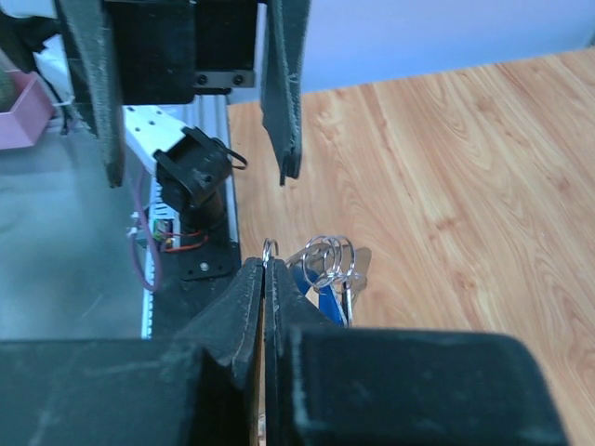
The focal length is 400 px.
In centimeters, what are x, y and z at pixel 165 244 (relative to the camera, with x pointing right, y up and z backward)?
(-18.7, -3.1, -54.7)

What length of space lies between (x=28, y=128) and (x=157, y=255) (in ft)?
1.185

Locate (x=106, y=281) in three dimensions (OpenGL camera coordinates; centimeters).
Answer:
(-26.0, -7.9, -52.0)

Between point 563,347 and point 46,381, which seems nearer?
point 46,381

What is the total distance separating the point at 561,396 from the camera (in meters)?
0.433

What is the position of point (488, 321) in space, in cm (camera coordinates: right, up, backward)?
(22.0, -11.3, -48.0)

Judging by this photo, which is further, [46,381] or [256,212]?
[256,212]

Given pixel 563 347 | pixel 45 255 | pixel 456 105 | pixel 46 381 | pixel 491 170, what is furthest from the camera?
pixel 456 105

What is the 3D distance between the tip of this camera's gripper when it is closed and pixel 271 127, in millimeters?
70

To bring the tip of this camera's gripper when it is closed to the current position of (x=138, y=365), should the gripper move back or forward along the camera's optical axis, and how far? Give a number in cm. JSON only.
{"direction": "back", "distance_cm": 11.6}

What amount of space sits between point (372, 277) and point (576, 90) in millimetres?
502

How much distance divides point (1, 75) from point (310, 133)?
55.9 cm

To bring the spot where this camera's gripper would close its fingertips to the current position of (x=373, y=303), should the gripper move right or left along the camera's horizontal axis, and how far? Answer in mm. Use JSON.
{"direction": "right", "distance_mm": 110}

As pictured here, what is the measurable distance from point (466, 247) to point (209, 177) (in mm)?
340

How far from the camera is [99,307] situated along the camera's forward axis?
19.67 inches

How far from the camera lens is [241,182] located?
2.014 ft

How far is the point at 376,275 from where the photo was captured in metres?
0.517

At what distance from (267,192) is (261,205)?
0.025 m

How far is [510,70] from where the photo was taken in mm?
738

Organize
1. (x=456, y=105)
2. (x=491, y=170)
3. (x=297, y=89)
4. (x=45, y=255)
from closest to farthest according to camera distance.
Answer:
(x=297, y=89) < (x=45, y=255) < (x=491, y=170) < (x=456, y=105)

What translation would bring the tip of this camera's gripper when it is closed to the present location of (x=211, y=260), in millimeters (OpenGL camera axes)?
(-97, -33, -380)

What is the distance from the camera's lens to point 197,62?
0.206 meters

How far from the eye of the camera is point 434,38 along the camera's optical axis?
0.735 m

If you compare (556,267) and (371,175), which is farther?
(371,175)

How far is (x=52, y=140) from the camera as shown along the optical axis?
2.254 ft

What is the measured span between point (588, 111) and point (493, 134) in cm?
16.1

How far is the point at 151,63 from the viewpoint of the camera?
190 mm
